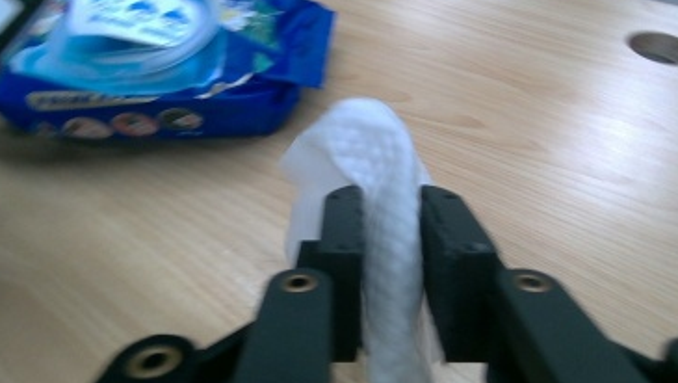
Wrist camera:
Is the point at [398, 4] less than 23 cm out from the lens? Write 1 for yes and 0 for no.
0
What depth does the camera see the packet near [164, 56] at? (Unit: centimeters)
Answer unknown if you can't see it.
22.5 cm
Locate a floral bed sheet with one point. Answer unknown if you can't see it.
unknown
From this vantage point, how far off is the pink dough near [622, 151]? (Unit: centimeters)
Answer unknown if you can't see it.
unknown
